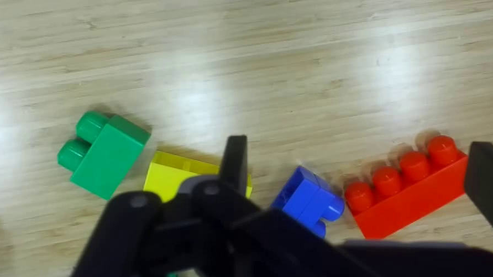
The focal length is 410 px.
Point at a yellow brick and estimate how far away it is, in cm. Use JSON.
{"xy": [171, 176], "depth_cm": 36.5}
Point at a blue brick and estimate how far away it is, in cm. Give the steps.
Position in the image: (305, 199)
Edges: (284, 185), (337, 219)
Span in the image = √((337 - 284)² + (219 - 185)²) = 63 px
Actual span ≈ 6.3 cm
Depth = focal length × actual span / span in the image = 410 × 6.3 / 63 = 41.0 cm
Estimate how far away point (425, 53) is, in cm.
40.2
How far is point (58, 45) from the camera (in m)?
0.354
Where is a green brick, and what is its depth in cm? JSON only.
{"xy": [113, 154], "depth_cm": 35.2}
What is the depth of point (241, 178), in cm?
12.8
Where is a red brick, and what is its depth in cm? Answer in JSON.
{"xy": [413, 199], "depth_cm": 40.4}
